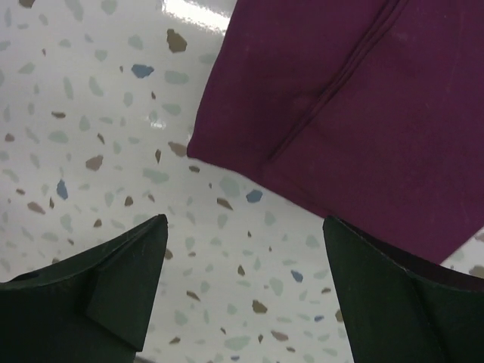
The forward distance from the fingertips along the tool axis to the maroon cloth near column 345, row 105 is 97 millimeters.
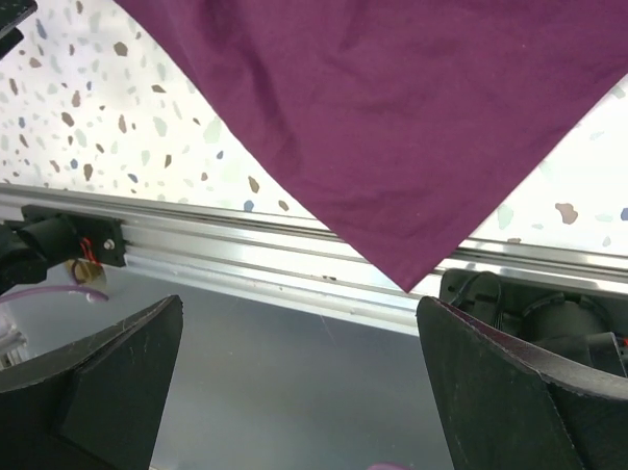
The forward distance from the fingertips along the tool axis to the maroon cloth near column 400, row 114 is 221 millimeters.
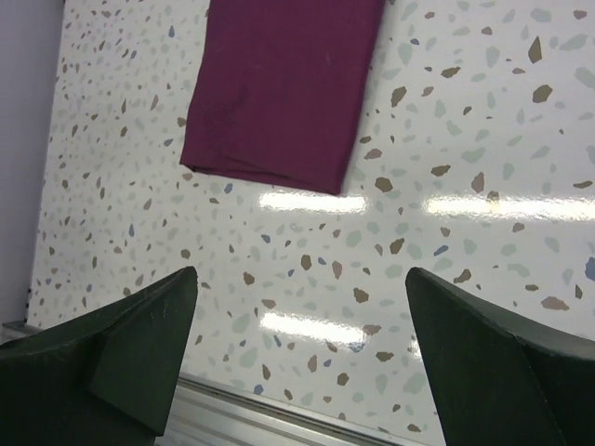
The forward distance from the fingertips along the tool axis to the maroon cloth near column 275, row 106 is 326 millimeters.
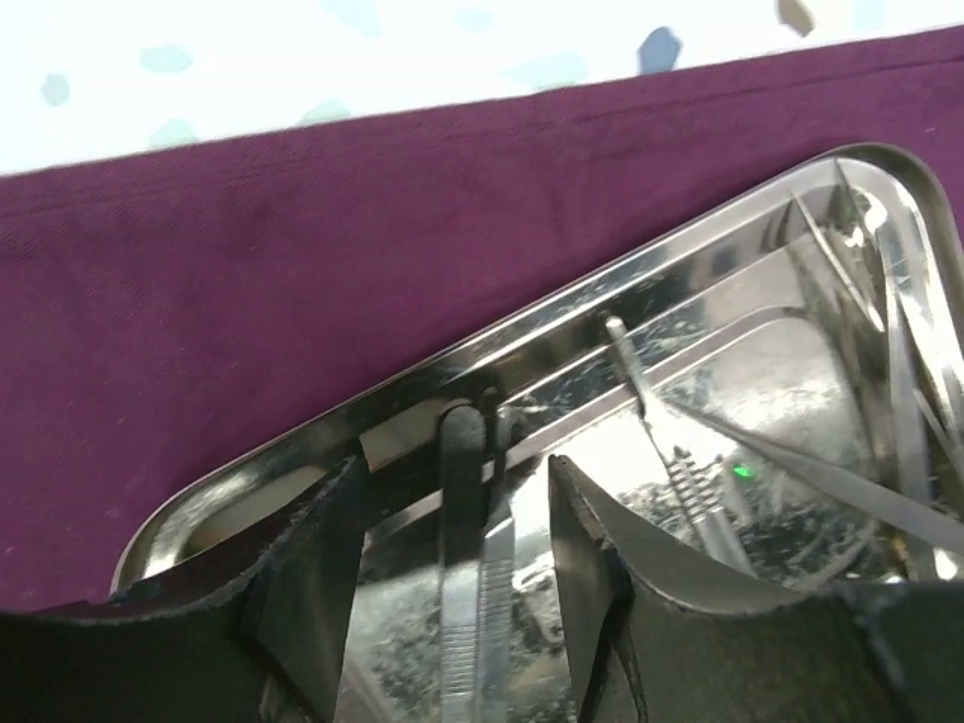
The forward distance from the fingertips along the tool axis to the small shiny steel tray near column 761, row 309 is 42 millimeters.
